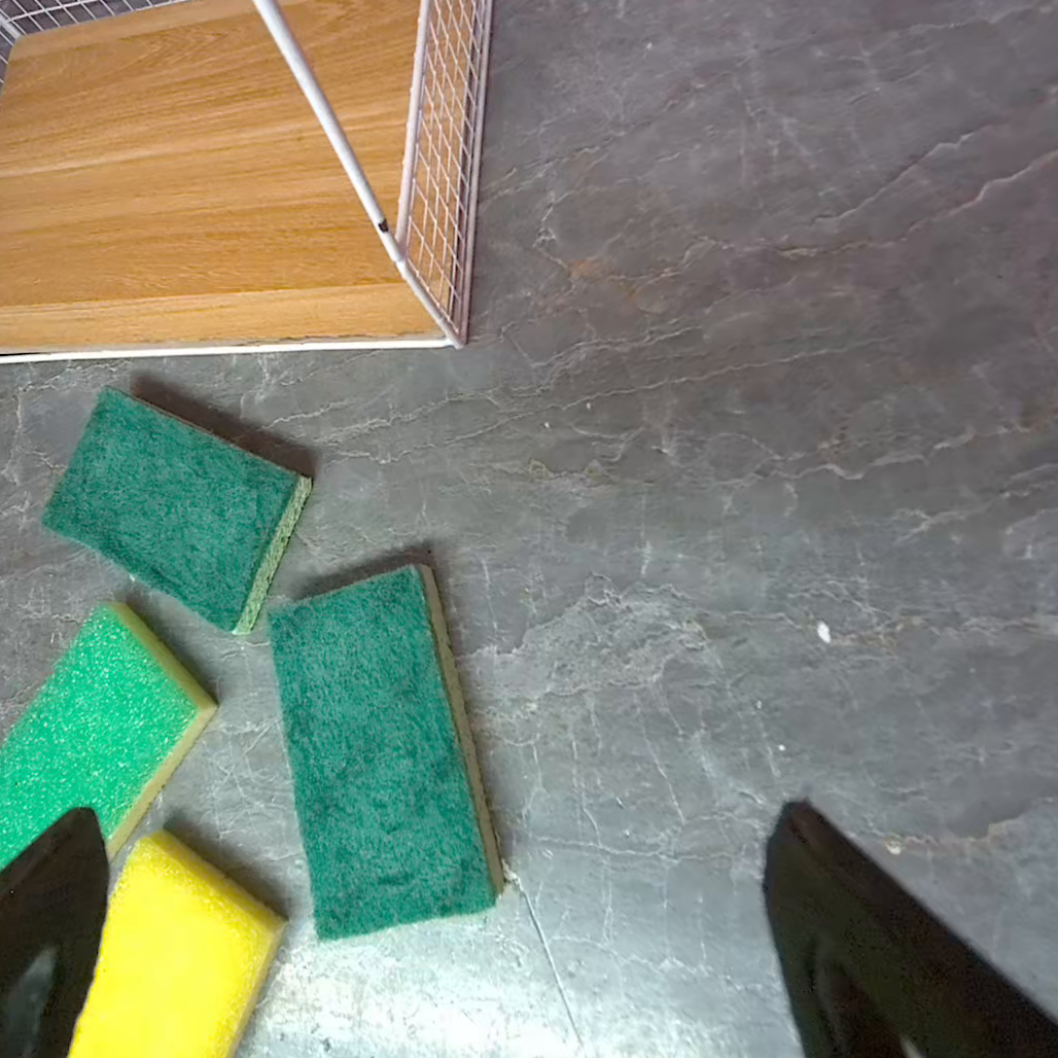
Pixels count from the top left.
Grasp planning: width of the green sponge at (372, 708) in inches? No need to be exact. Format: JSON
Answer: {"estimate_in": 3}
